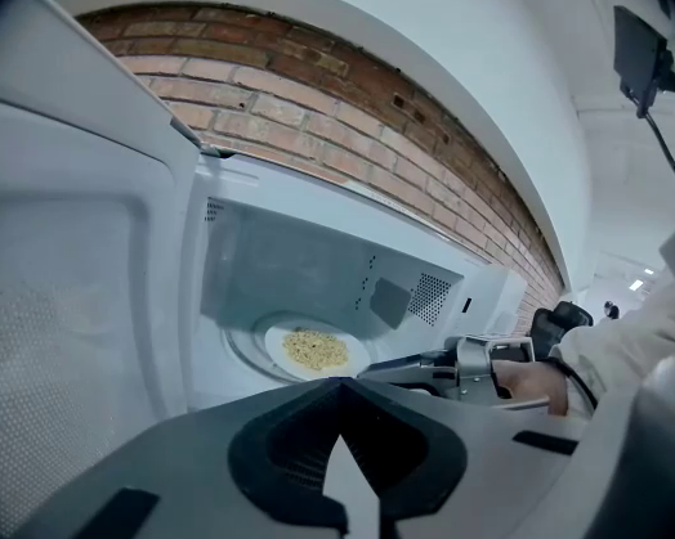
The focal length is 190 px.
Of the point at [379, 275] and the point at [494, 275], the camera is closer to the point at [494, 275].
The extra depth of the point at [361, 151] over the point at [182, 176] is 34.8 cm.
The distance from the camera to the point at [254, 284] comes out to 38.3 cm.
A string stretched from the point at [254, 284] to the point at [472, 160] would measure 79.0 cm.
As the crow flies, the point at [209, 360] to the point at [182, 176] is 18.4 cm.
